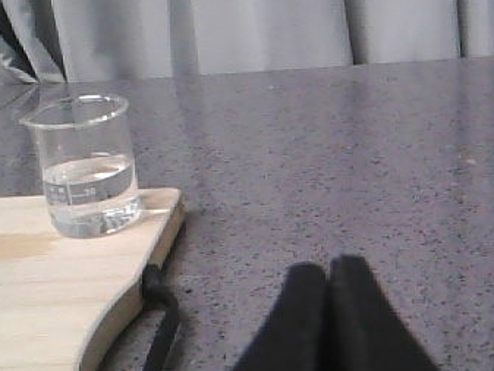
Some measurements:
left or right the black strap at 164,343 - Left
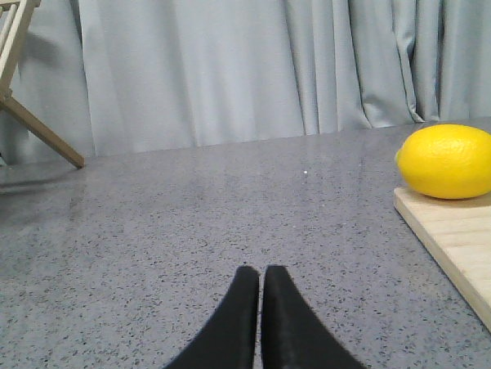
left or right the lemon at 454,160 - Right
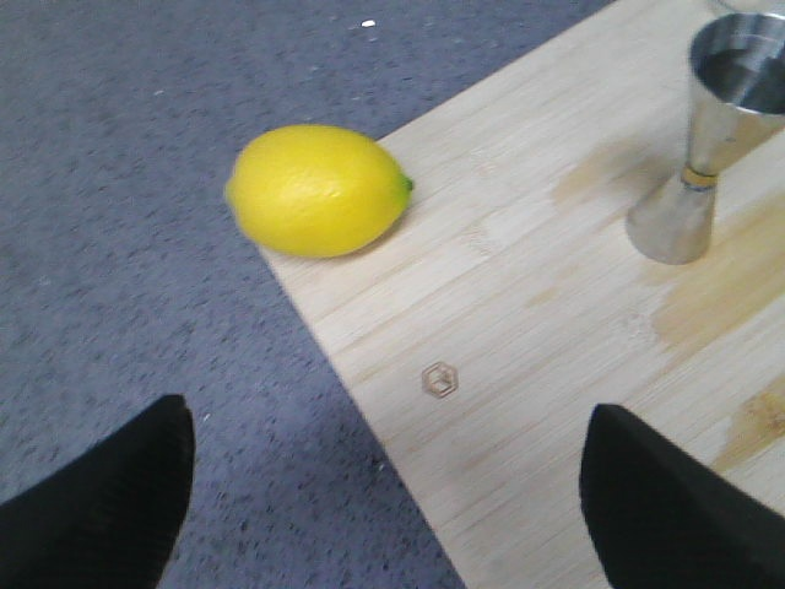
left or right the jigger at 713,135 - Right
